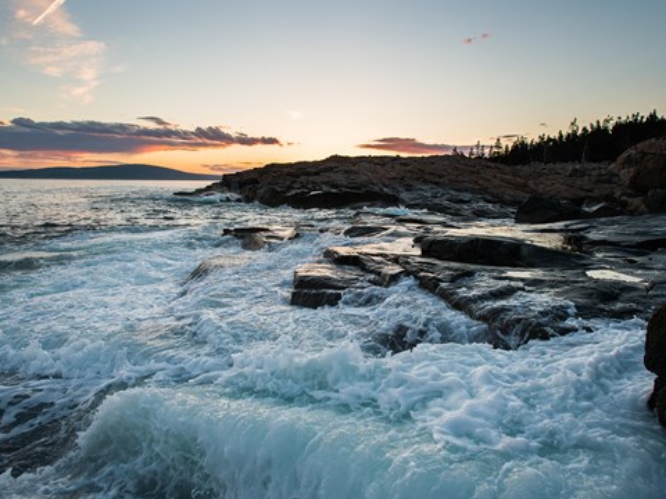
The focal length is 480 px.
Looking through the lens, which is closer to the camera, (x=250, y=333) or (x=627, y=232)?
(x=250, y=333)

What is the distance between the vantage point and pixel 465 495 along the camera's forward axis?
10.6 feet

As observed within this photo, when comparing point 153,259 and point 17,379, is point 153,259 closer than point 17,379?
No

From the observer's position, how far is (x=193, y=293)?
9.79m

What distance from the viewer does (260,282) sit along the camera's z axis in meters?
10.2

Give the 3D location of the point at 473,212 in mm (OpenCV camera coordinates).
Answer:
(7676, -2010, 26337)

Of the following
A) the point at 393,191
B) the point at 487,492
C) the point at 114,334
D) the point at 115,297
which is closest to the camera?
the point at 487,492

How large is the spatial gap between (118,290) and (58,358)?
13.4 feet

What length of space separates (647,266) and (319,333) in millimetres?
6080

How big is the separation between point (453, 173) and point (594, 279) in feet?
121

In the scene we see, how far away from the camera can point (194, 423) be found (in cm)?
446

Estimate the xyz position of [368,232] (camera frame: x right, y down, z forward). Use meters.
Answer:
(1.07, -0.53, 14.65)

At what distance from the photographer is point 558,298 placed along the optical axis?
21.6ft

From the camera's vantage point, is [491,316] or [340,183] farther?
[340,183]

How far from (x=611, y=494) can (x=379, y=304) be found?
460 centimetres

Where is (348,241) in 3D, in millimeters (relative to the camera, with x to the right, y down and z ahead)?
(433, -212, 13223)

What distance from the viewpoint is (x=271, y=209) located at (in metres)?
34.0

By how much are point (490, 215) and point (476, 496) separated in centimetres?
2381

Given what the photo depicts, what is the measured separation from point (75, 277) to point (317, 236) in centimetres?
672

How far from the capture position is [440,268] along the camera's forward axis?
8565 mm

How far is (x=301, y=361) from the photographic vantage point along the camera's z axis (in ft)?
17.8

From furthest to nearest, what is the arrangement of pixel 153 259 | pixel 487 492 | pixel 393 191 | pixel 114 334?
pixel 393 191 > pixel 153 259 > pixel 114 334 > pixel 487 492

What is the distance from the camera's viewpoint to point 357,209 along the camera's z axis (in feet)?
97.7
